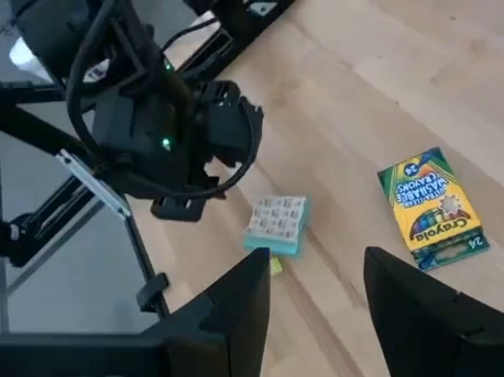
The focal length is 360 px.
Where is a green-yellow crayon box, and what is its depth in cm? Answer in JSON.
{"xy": [434, 207], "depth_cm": 36.2}
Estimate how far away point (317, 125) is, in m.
0.497
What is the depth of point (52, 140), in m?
0.564
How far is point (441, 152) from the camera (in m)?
0.378
